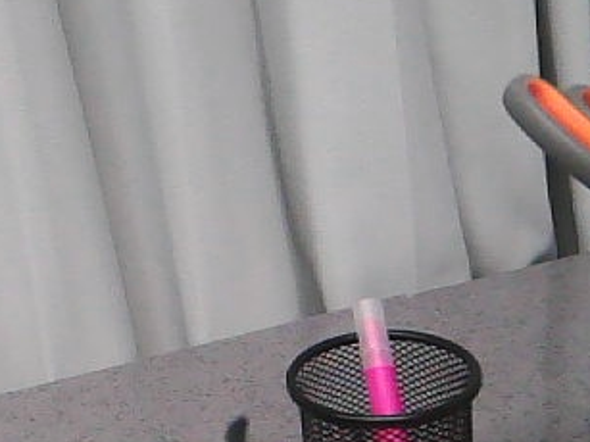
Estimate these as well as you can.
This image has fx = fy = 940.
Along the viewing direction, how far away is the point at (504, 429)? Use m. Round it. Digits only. 0.57
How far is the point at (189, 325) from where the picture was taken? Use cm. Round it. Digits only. 72
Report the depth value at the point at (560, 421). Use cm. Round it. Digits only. 57
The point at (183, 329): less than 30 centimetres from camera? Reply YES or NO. NO
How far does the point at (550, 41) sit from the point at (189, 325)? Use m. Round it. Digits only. 0.37
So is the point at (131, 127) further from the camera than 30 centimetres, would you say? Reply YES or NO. YES
